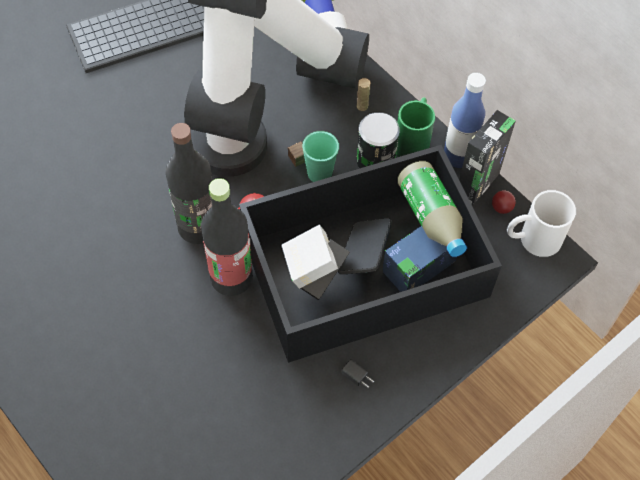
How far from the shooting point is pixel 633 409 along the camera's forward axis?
2.482 meters

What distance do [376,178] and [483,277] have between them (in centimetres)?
26.8

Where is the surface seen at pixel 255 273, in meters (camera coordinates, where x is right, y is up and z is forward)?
(-0.116, -0.060, 1.809)

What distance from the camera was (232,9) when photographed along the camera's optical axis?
1647 mm

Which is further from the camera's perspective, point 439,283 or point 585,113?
point 585,113

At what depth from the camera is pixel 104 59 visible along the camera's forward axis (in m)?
2.026

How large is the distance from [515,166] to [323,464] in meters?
1.056

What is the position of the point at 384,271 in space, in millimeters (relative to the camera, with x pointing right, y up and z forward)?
(115, -56, 1801)

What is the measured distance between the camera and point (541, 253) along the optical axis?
1.824 meters

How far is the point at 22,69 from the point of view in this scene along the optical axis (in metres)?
2.028

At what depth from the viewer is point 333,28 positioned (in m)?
1.897

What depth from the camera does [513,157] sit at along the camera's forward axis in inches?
94.54

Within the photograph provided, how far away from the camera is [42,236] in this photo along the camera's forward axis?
1841 mm

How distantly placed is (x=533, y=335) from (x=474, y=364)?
0.893 meters

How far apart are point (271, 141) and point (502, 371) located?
37.52 inches

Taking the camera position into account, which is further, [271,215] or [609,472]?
[609,472]

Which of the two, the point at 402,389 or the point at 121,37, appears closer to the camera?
the point at 402,389

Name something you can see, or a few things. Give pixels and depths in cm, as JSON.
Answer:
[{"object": "cup", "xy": [320, 151], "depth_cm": 189.3}, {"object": "charger", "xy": [355, 373], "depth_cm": 169.4}]
